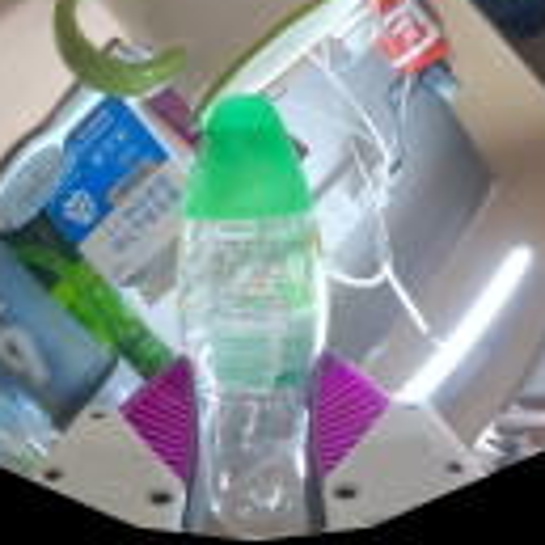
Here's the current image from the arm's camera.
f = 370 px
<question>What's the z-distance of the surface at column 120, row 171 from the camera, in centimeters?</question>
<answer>27.8 centimeters</answer>
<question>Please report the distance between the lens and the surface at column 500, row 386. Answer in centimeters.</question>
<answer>31.1 centimeters</answer>
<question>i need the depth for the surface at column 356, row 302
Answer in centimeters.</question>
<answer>65.4 centimeters</answer>
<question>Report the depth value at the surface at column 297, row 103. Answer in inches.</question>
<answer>22.5 inches</answer>
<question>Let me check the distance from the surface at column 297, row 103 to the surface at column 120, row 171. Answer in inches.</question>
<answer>15.6 inches</answer>
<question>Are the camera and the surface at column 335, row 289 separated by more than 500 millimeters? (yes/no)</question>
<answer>Yes</answer>
